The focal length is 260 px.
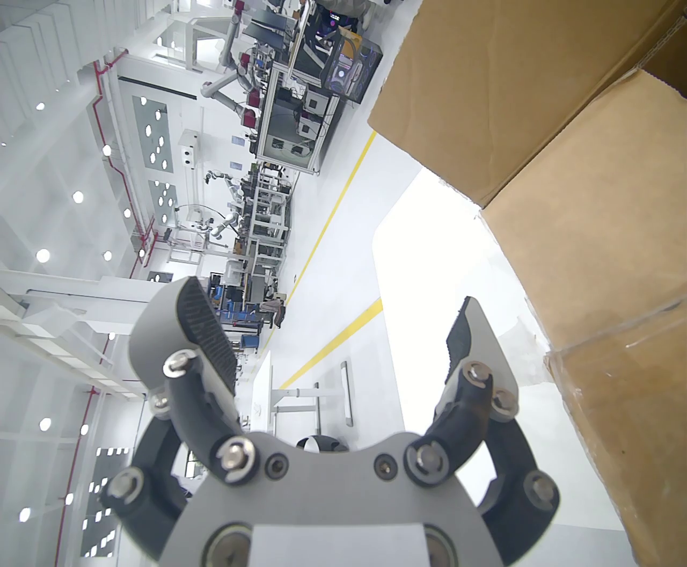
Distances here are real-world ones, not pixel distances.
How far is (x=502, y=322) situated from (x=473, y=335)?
0.309 meters

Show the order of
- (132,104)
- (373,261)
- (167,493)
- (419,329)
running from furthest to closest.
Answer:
1. (132,104)
2. (373,261)
3. (419,329)
4. (167,493)

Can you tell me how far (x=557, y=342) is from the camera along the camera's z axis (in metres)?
0.148

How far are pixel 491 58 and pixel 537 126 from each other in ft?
0.177

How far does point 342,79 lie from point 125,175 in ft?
24.415

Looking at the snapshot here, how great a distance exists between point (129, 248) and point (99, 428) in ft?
16.364

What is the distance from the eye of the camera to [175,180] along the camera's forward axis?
709.0cm

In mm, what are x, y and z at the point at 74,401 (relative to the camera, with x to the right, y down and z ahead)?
(-6900, 3046, 6253)

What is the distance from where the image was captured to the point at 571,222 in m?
0.145

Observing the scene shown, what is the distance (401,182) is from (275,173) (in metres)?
4.846

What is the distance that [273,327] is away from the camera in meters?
5.293

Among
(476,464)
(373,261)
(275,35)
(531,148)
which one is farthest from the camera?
(275,35)

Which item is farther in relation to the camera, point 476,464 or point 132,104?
point 132,104

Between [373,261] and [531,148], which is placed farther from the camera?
[373,261]

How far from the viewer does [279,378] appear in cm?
423.3

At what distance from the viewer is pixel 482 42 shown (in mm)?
153

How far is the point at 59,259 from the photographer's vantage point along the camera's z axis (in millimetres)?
5800

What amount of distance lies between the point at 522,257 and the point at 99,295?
785.5 cm

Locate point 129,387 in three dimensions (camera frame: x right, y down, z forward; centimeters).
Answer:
(-580.3, 286.6, 691.8)

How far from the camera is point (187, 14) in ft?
18.317

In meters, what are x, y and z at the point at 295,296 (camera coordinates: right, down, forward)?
(-0.613, 0.164, 3.997)

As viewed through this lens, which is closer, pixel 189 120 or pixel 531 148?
pixel 531 148

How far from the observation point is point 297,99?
3162 millimetres
